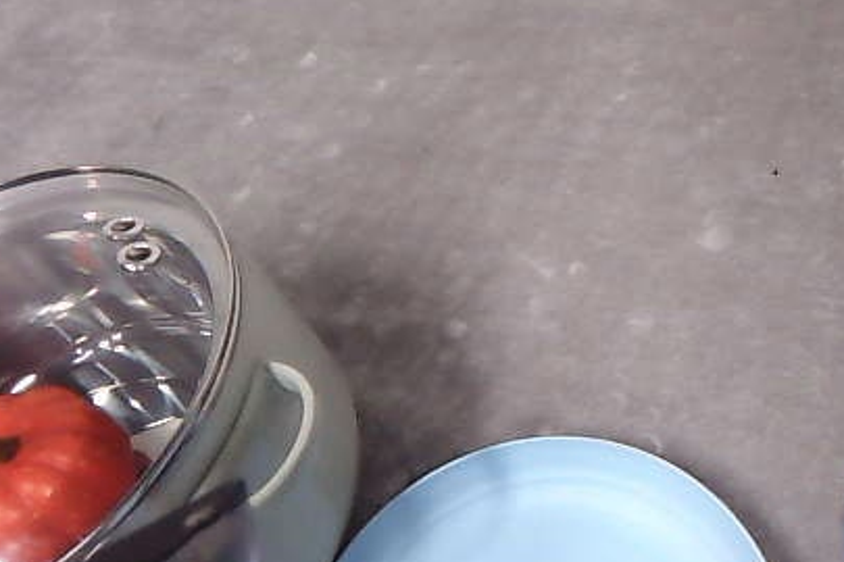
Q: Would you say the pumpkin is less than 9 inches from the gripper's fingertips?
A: no
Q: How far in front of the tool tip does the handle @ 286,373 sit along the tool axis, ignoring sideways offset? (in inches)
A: 8.2
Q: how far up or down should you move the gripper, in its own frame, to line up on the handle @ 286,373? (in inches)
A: down: 2.9
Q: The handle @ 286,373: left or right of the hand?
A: left
